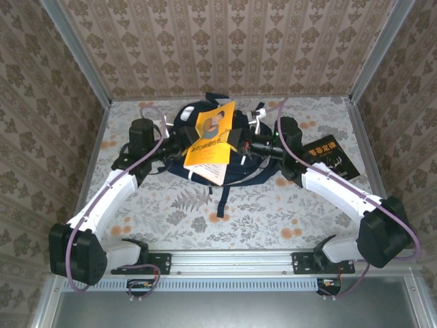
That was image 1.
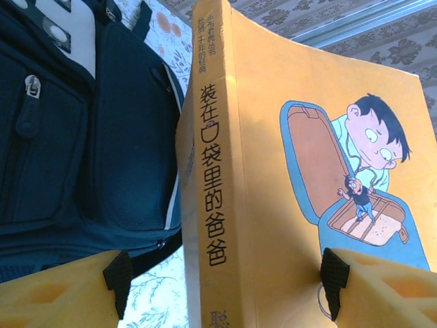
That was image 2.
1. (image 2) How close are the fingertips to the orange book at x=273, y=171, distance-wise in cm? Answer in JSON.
{"answer_cm": 3.6}
